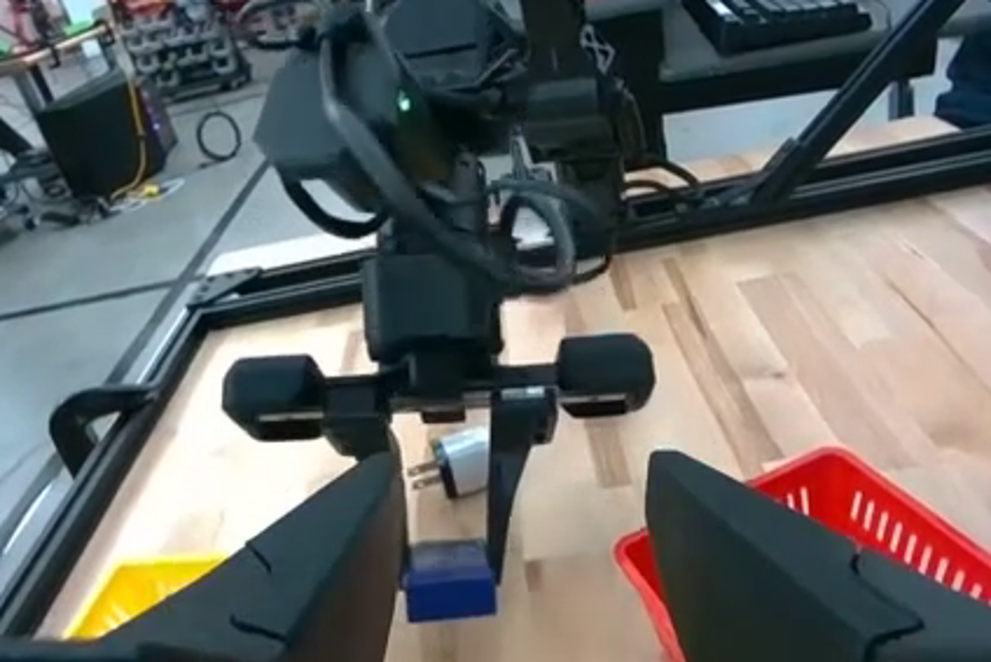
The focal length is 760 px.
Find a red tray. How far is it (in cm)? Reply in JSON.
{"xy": [823, 483], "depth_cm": 32.0}
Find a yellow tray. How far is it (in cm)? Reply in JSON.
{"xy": [143, 581], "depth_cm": 35.8}
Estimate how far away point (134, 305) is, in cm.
297.9
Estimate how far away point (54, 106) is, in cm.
373.8
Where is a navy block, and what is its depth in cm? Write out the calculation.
Location: (445, 581)
Opposite edges: (444, 542), (452, 619)
Size in the image = √((452 - 444)² + (619 - 542)²) = 77 px
Physical size ≈ 2.9 cm
Depth = focal length × physical size / size in the image = 760 × 2.9 / 77 = 28.6 cm
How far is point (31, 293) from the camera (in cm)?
330.2
